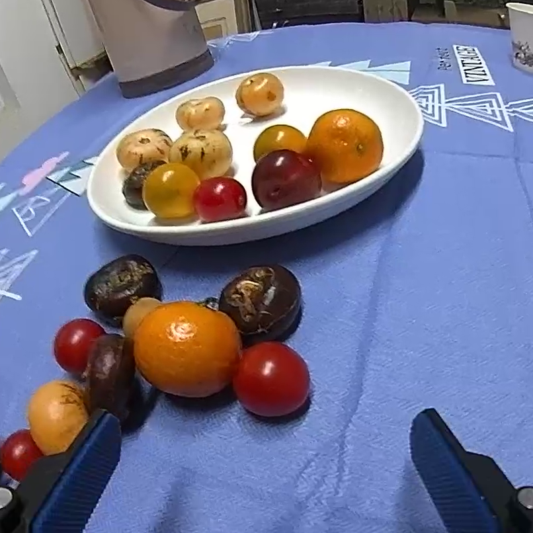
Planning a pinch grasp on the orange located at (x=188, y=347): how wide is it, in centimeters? 4.5 cm.
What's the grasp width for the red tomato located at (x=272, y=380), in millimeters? 30 mm.
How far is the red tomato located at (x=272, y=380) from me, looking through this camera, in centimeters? 15.4 cm.
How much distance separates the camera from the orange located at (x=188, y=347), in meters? 0.156 m.
